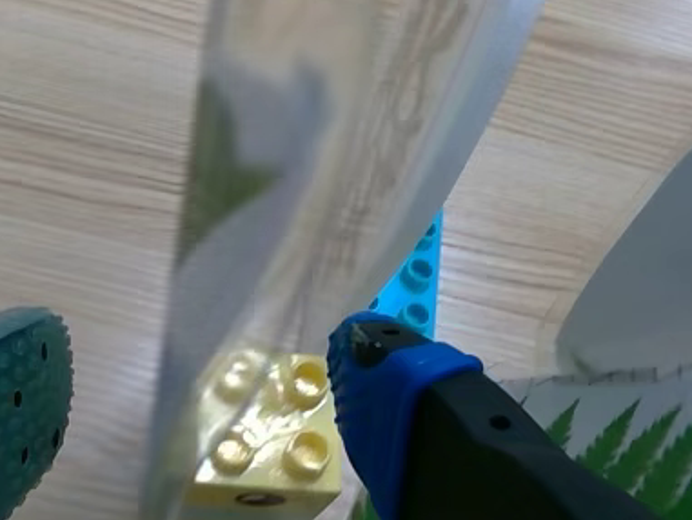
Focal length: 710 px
What's the distance from my viewpoint to the surface at <420, 502> in inches? Round it. Reply in plain English. Around 3 in.
depth from camera for the surface at <233, 175>
Answer in inches. Round it. Reply in plain English. Approximately 10 in.
Of the surface at <583, 35> and the surface at <186, 288>, which has the smaller depth? Reply in plain English. The surface at <186, 288> is the nearer one.
In this image, which is closer: the surface at <618, 100> or the surface at <126, 280>? Reply in plain English. The surface at <126, 280> is closest.
Checking: how far is the surface at <233, 175> from the surface at <142, 370> in inches? Round it. Reply in plain English. Straight line: 3 in.
Estimate depth: the surface at <142, 370>. Answer in inches. Round it. Reply in plain English. Roughly 8 in.
